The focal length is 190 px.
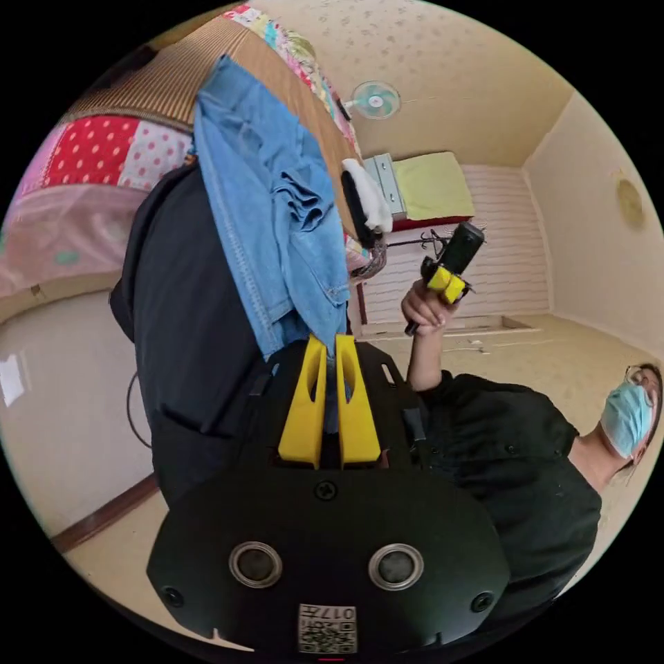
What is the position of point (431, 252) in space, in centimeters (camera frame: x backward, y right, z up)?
(-207.7, 115.7, 106.5)

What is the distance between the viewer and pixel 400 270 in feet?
7.67

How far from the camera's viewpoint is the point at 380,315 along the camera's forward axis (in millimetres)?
2651

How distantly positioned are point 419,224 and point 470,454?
247.8 centimetres

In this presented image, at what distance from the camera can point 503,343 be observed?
1.21 m

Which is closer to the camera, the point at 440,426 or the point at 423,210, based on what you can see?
the point at 440,426

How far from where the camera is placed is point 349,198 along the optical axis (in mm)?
662

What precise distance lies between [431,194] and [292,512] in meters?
2.56

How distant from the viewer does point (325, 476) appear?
0.161 ft

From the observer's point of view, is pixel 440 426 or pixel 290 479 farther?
pixel 440 426

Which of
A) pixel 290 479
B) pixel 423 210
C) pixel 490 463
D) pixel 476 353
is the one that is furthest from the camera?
pixel 423 210

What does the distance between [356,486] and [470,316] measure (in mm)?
2761

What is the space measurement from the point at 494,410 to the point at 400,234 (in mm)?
2466

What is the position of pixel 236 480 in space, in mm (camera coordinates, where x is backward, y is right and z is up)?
(-46, -31, -43)

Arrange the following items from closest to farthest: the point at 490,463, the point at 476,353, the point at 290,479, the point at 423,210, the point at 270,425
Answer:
the point at 290,479
the point at 270,425
the point at 490,463
the point at 476,353
the point at 423,210

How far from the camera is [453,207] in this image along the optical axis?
1637 millimetres

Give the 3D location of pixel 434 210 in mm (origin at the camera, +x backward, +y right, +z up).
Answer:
(-1728, 1085, 1430)

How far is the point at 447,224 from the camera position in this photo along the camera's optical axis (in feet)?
6.21

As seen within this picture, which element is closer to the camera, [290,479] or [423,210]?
[290,479]

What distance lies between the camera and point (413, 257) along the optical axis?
7.269 ft

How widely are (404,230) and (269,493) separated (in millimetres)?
2657

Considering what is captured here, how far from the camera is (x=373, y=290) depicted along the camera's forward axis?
258.9cm

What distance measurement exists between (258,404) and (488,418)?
0.30m
